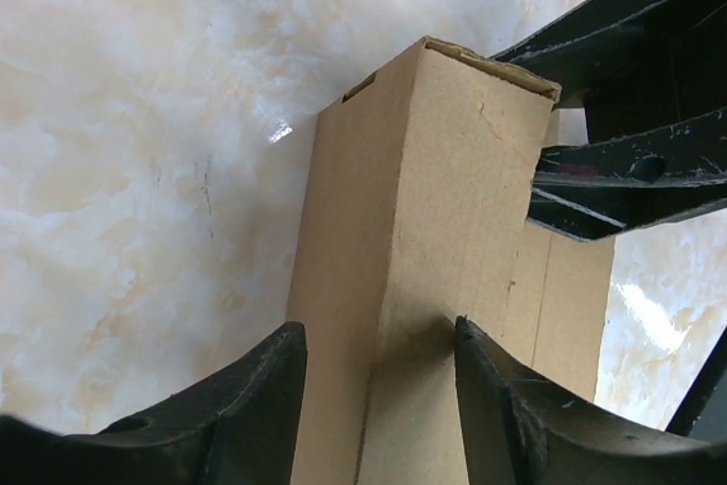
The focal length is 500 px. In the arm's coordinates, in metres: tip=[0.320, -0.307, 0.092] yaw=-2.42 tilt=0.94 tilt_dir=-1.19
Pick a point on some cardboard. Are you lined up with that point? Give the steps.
Cardboard: pixel (428, 149)
Spot straight below the gripper: (377, 333)
Gap right in the image ≈ 0.009 m
Gap up in the image ≈ 0.053 m
Image right, in the arm's axes = (cos(yaw), sin(yaw)) = (cos(-2.42), sin(-2.42)) = (-0.751, -0.661)
Image up, in the arm's axes = (-sin(yaw), cos(yaw)) = (0.661, -0.751)
Move = gap right × image right + gap up × image up = 0.009 × (-0.751, -0.661) + 0.053 × (0.661, -0.751) = (0.028, -0.046) m
Target = tip + move = (0.320, -0.307) + (0.028, -0.046) = (0.348, -0.353) m
Length of the move = √(0.028² + (-0.046)²) = 0.054 m
Lined up (within 0.02 m)? 0.054 ≥ 0.02, so no
